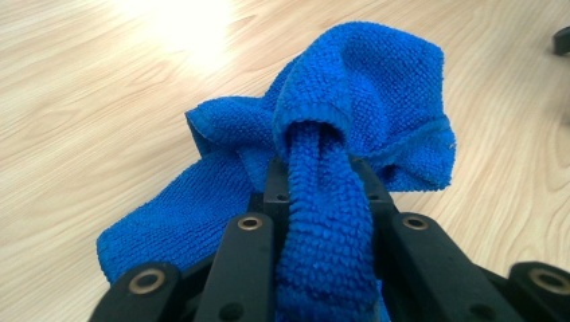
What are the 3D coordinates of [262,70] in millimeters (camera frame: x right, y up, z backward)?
(-18, 74, -237)

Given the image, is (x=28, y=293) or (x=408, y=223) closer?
(x=408, y=223)

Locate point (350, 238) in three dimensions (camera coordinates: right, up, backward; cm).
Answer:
(1.6, -1.9, -7.2)

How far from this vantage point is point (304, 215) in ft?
0.247

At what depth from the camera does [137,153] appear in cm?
18.8

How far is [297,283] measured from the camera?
0.069m

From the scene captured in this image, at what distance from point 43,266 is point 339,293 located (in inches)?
6.36

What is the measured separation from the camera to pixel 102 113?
0.201 meters

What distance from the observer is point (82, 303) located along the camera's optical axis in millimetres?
143

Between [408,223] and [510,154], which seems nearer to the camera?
[408,223]

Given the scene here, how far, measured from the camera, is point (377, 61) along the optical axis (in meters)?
0.109

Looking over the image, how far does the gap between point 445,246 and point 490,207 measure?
0.165 m

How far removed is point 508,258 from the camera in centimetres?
17.5

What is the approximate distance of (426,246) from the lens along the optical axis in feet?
0.205

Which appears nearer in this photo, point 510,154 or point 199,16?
point 510,154

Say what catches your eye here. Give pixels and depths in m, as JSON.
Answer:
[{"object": "blue cloth", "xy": [363, 86], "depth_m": 0.112}]

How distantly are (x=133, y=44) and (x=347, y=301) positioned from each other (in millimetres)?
255

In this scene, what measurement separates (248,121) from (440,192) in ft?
0.484
